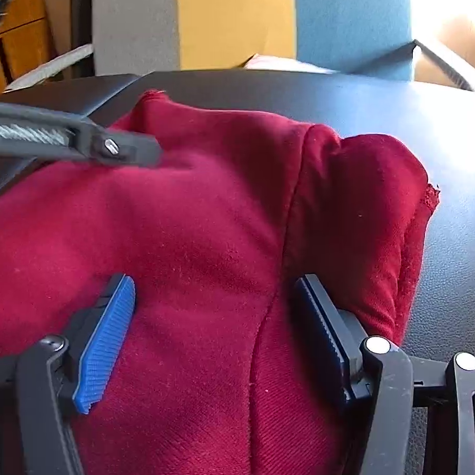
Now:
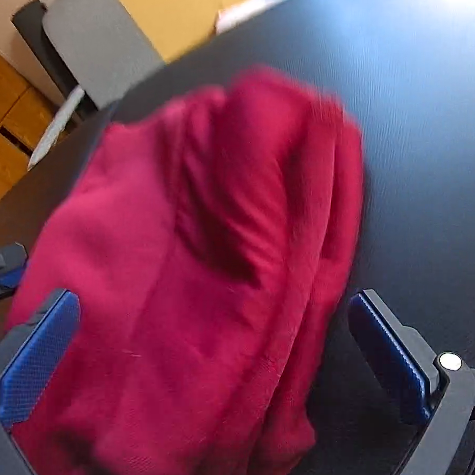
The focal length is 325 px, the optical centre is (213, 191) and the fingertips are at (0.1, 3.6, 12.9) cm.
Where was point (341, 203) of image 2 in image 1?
[410, 282]
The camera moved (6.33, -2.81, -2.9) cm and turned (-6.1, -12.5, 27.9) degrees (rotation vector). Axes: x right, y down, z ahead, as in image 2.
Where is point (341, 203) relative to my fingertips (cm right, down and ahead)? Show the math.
Match in image 1: (410, 282)
Lens distortion: too large to triangulate
Depth ≈ 14.6 cm
Right of the camera ≈ 6.1 cm
Down from the camera ≈ 0.6 cm
Offset = (right, down, depth) − fingertips = (6.1, 0.6, 14.6) − (0.1, 3.6, 12.9) = (6.0, -3.0, 1.7) cm
If I closed now, would that point be between the fingertips? no
